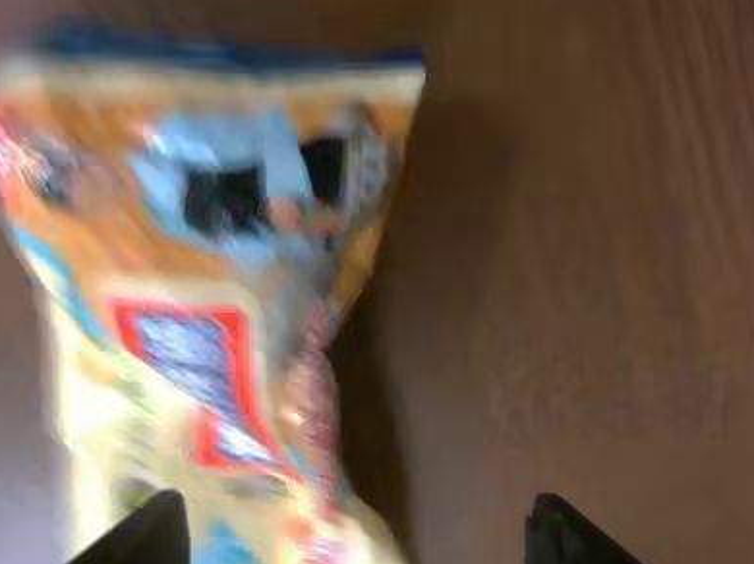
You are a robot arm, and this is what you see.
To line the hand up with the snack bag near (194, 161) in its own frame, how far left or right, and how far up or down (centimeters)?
left 4.2, then up 3.5
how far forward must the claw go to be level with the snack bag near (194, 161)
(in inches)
3.5
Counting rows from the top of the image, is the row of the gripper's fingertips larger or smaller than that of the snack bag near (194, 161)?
larger
